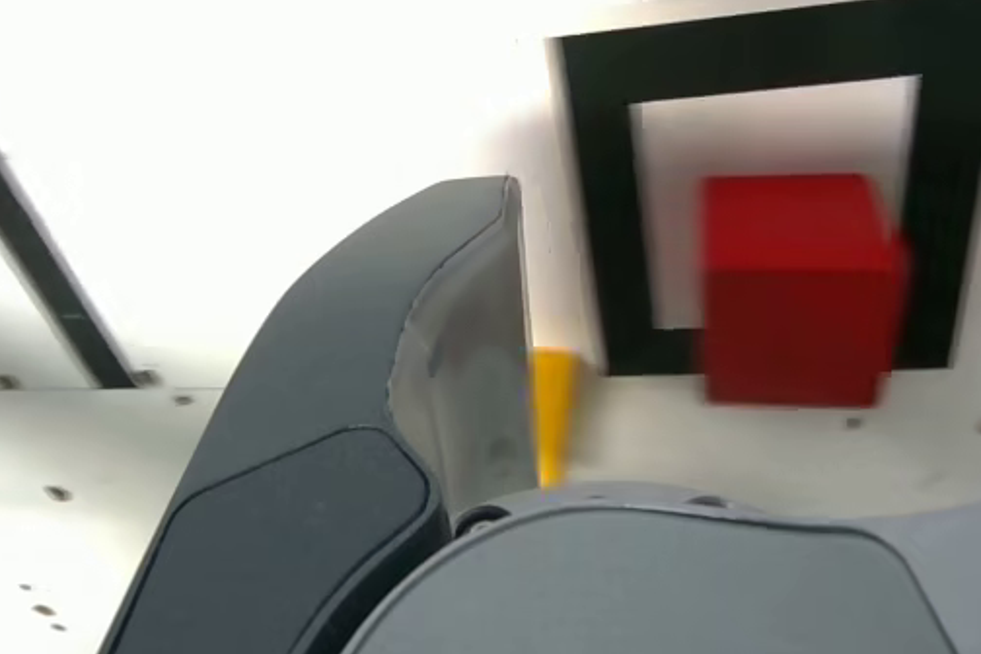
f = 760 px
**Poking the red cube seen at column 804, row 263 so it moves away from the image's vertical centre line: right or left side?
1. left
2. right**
1.

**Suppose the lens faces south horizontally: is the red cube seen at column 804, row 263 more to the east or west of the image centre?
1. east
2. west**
2.

